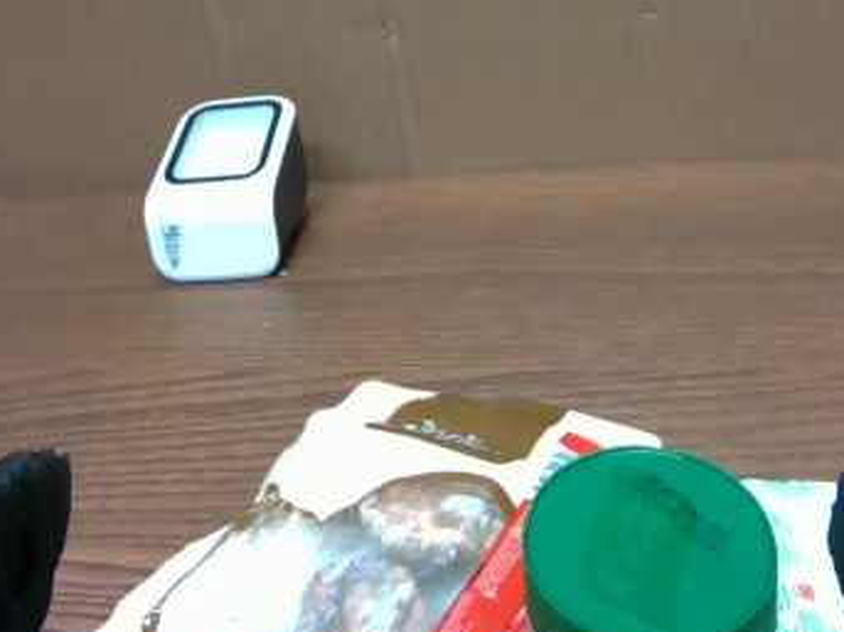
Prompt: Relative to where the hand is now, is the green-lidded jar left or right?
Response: Right for the green-lidded jar.

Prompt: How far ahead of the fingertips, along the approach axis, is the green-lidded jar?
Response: Looks like 3.3 inches.

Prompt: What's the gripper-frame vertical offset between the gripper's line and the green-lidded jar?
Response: 3.7 inches down relative to the gripper axis.

